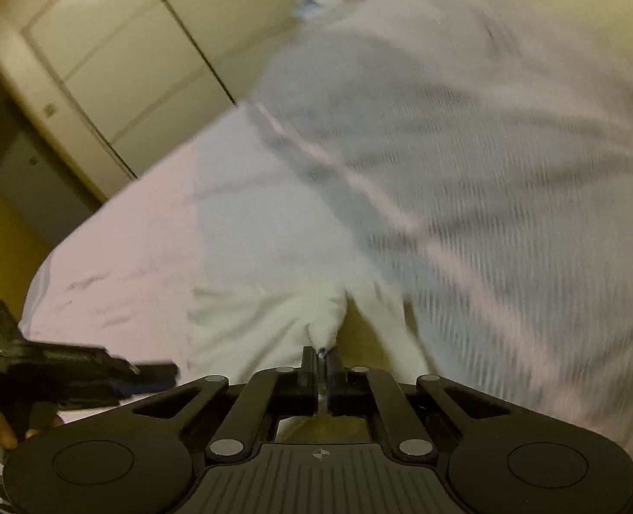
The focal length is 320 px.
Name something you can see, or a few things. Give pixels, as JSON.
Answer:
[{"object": "white cloth", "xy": [256, 324]}]

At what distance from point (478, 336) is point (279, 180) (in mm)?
415

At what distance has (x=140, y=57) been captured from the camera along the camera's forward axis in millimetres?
1476

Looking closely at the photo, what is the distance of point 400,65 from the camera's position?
21.01 inches

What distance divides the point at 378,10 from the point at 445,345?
28.76 inches

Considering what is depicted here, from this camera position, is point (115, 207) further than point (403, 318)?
Yes

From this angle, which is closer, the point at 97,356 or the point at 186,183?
the point at 97,356

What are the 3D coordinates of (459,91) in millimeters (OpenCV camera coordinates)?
(243, -291, 471)

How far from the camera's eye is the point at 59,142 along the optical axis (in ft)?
5.20

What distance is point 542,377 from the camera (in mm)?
170

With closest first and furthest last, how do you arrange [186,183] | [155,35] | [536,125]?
[536,125]
[186,183]
[155,35]

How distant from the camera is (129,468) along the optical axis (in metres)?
0.04

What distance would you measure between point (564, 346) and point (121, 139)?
7.557 ft

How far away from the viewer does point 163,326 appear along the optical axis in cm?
41.9

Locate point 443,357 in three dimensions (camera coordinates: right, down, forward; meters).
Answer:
(0.095, 0.073, 0.222)

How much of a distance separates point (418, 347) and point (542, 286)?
0.366 ft

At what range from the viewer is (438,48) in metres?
0.50

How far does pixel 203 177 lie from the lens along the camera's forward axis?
28.36 inches
